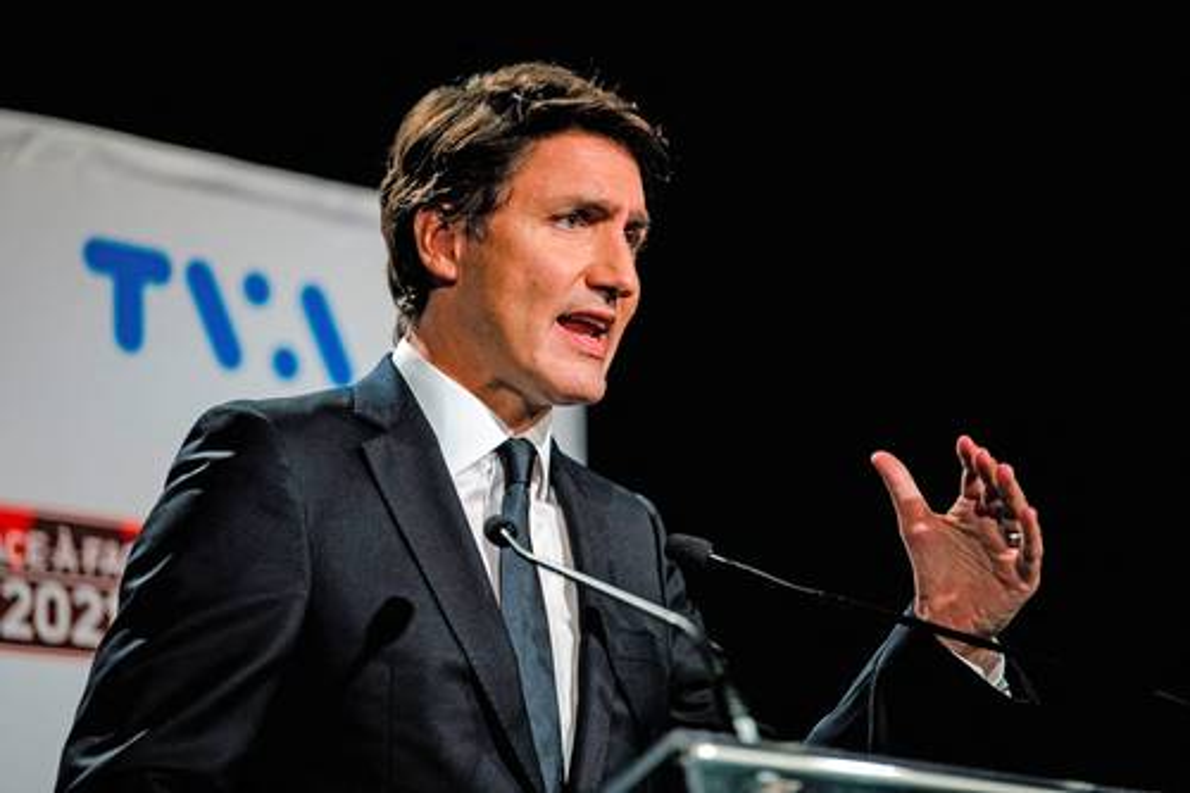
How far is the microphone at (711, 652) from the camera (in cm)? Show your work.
Edge pixels: (488, 519), (760, 736)
Real size across the line of sight: about 18.9 cm
Size in the image = sqrt((760 - 488)^2 + (736 - 519)^2) = 348 px
Focal length: about 4450 px
Depth = focal length * real size / size in the image = 4450 * 18.9 / 348 = 241.7 cm
